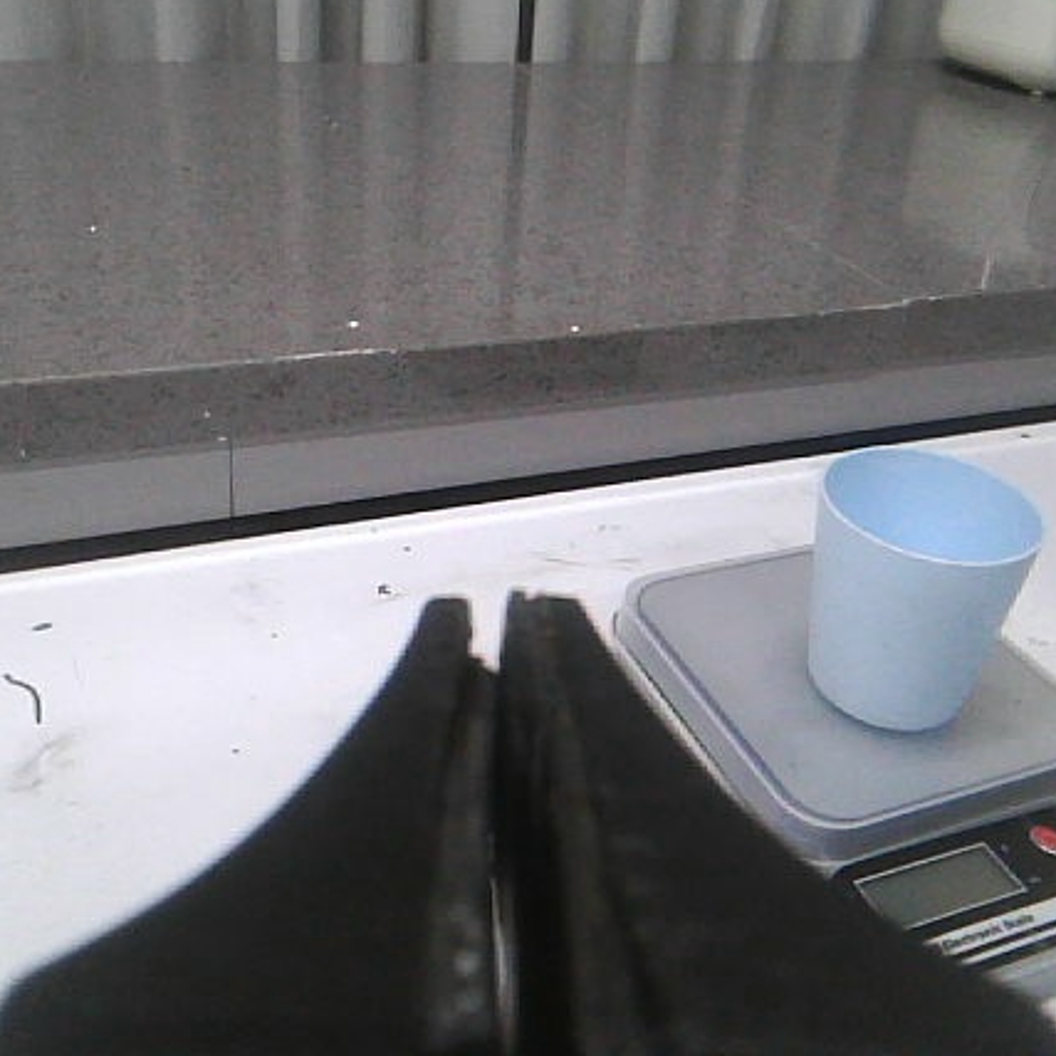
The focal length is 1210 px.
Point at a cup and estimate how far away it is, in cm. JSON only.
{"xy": [916, 579], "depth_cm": 39.8}
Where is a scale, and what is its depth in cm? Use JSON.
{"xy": [987, 832], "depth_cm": 42.2}
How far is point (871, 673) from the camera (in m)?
0.428
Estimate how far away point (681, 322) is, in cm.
62.5
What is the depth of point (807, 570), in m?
0.530
